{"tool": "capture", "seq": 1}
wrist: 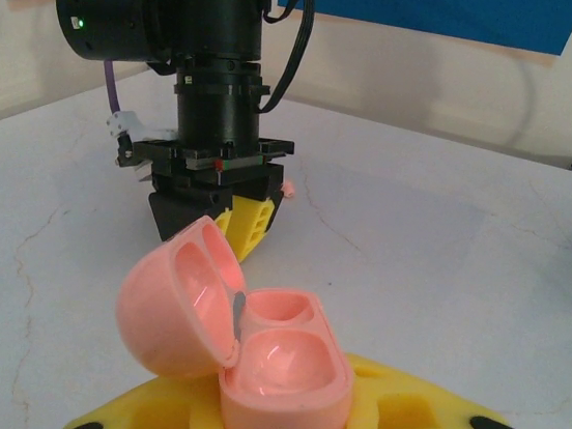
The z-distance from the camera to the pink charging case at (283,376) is 6.5 centimeters.
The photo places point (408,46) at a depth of 61.7 centimeters.
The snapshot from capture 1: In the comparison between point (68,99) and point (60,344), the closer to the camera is point (60,344).
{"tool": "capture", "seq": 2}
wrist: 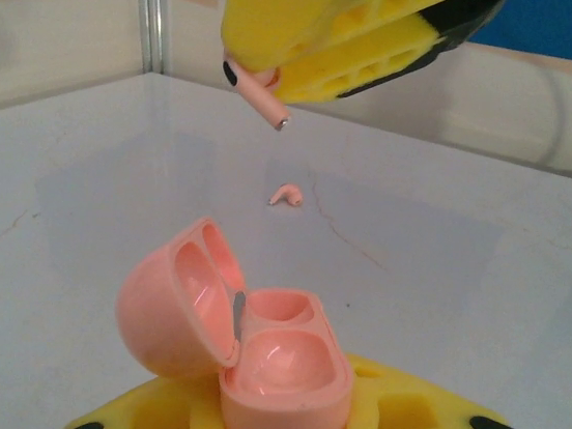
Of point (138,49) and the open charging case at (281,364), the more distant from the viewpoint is point (138,49).
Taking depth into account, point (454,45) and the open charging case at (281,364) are 12.9 centimeters apart.
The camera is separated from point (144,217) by 32.9 centimeters.
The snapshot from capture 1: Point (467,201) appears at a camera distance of 45.6 centimeters.
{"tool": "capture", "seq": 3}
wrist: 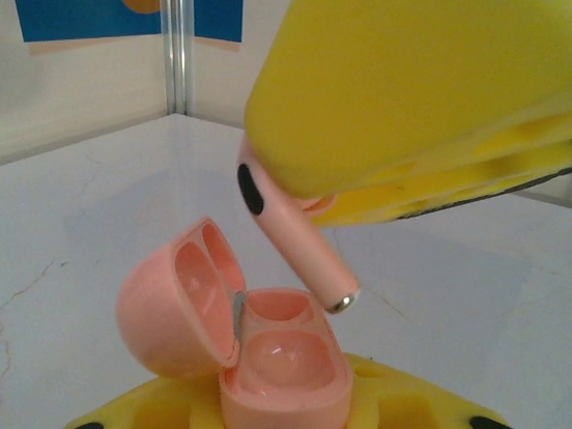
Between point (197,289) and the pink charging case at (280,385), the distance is 2.3 centimeters.
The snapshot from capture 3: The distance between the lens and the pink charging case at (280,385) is 6.1 centimeters.
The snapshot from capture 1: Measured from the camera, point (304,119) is 61.0 centimeters away.
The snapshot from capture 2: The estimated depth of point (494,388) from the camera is 22.7 centimeters.
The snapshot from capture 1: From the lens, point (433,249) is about 37.9 centimeters away.
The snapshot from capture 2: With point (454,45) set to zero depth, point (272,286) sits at 13.4 centimeters.
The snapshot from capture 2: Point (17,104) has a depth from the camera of 53.5 centimeters.
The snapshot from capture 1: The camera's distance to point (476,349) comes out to 28.6 centimeters.
